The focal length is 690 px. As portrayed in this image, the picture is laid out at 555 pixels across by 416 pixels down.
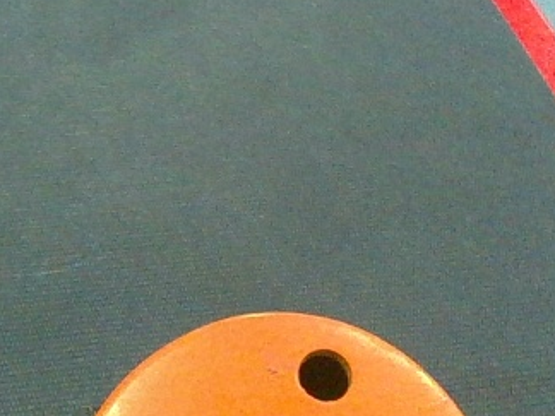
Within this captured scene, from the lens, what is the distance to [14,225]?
287mm

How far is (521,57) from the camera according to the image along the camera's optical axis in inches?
16.46

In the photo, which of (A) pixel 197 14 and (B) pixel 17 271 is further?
(A) pixel 197 14

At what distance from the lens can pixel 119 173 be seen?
1.035 ft

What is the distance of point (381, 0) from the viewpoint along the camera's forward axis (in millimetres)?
442

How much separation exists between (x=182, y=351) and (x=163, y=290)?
20.4 centimetres

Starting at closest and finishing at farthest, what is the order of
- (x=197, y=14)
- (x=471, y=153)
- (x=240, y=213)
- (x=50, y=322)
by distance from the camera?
(x=50, y=322) < (x=240, y=213) < (x=471, y=153) < (x=197, y=14)

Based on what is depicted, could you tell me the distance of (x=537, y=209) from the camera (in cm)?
33.6

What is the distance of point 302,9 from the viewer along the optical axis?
42.6cm

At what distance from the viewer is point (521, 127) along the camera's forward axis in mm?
376

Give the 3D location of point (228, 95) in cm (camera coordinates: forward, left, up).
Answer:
(36.4, 2.6, 5.8)

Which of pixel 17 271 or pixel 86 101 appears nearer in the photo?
pixel 17 271

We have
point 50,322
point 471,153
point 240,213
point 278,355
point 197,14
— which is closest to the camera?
point 278,355

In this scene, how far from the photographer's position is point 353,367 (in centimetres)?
7.5

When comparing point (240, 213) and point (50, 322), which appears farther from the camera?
point (240, 213)

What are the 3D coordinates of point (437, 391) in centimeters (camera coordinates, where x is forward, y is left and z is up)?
(7.8, -1.8, -2.1)

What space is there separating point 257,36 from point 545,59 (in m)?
0.163

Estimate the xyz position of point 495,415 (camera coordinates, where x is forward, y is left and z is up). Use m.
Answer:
(0.261, -0.081, -0.078)

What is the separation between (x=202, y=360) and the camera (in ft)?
0.240

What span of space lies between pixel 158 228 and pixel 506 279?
150 millimetres

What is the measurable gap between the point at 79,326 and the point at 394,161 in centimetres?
17.3

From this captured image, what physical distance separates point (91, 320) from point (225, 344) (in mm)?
200

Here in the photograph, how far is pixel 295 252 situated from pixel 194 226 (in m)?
0.045
